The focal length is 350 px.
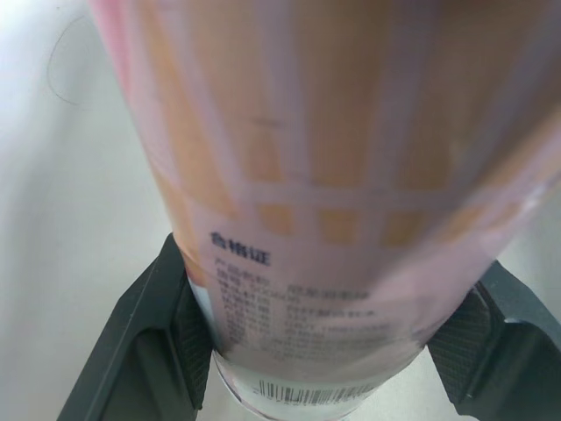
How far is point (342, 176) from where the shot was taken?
0.045 metres

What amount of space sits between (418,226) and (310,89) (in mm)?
26

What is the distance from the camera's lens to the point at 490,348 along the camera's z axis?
0.060m

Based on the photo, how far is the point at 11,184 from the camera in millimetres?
141

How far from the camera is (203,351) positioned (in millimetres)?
68

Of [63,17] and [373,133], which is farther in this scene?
[63,17]

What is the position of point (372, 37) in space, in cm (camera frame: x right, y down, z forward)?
(0.9, -1.8, 3.5)

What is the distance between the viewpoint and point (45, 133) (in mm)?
151

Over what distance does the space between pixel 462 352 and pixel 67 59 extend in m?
0.200

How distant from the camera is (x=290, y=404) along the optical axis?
0.072m

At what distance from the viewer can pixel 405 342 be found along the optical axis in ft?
0.200

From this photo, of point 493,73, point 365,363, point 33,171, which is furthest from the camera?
point 33,171

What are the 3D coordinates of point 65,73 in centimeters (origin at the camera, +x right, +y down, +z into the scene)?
(-10.4, -6.6, 16.3)

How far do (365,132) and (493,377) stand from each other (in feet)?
0.173

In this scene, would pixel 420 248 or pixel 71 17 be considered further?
pixel 71 17

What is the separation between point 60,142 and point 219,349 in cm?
12.9

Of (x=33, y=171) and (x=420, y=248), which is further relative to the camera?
(x=33, y=171)

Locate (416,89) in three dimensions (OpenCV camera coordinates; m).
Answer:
(0.015, -0.014, 0.039)

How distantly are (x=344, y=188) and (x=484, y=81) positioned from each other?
20mm

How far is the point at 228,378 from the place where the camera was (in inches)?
3.18

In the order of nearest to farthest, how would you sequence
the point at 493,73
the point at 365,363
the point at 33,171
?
1. the point at 493,73
2. the point at 365,363
3. the point at 33,171

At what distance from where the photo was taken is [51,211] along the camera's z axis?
13.6cm

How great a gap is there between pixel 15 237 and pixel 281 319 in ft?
0.428
